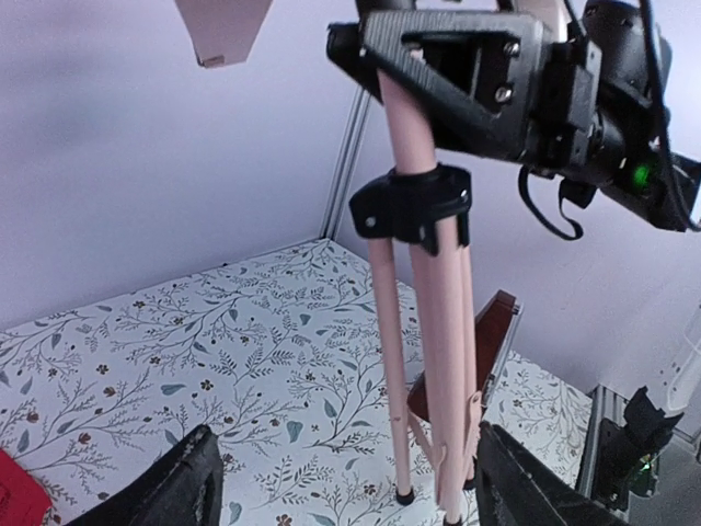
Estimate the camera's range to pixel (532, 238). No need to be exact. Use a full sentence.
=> Pixel (532, 238) lies at roughly 661 mm from the camera.
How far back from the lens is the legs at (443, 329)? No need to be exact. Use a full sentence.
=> The camera sees the legs at (443, 329) at a depth of 164 mm.
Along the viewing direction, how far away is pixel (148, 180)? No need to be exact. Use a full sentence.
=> Judging by eye, pixel (148, 180) is 501 mm from the camera.
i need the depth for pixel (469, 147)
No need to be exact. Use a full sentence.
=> Measured from the camera, pixel (469, 147) is 146 mm away.
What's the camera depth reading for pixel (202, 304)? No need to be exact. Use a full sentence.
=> In camera coordinates, pixel (202, 304) has a depth of 571 mm.
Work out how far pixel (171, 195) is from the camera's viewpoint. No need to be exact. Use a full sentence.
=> From the lens, pixel (171, 195) is about 548 mm away.
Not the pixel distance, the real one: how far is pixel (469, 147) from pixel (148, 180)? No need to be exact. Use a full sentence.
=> The distance from pixel (469, 147) to pixel (148, 180) is 504 mm.
